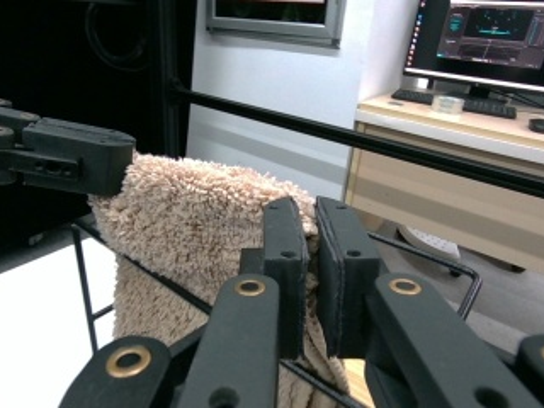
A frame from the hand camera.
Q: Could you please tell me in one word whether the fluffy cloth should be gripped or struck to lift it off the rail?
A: Gripped
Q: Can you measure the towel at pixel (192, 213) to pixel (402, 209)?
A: As the crow flies, the towel at pixel (192, 213) to pixel (402, 209) is 1.35 m.
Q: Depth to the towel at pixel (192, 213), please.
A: From where the picture was taken, the towel at pixel (192, 213) is about 0.15 m away.
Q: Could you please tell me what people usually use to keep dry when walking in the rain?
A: An umbrella or a raincoat
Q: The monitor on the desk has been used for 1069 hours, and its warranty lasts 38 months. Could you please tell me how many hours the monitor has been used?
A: The monitor has been used for 1069 hours.
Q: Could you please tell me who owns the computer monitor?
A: Sorry, the photo can't show that.
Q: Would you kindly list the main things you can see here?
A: I can see a fluffy cloth on a black wire rack, dark gripper fingers, a desk, a monitor and a keyboard.
